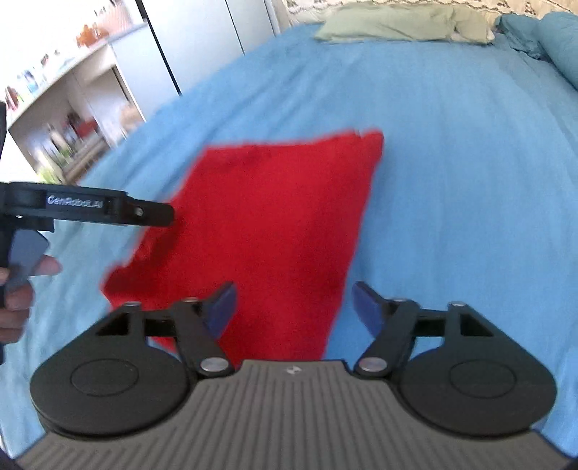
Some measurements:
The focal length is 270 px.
Could you estimate how far the spot at (x=372, y=15) is from the camera? Roughly is fine.

roughly 717 mm

In this picture, how far from the camera is the spot at (x=473, y=55)? Roughly is fine.

roughly 518 mm

between the spot at (x=206, y=92) and the spot at (x=510, y=141) which is further from camera

the spot at (x=206, y=92)

How far does the camera sit from the spot at (x=395, y=170)? Roughly is fine.

roughly 281 mm

Where along the depth axis is the spot at (x=500, y=276), counting from the camera? Roughly is fine.

roughly 161 mm

The spot at (x=500, y=276) from the spot at (x=372, y=15), distance? Roughly is fine.

roughly 1027 mm

If I'm looking through this camera, how far away is the spot at (x=347, y=301)? Roughly is fine.

roughly 168 mm

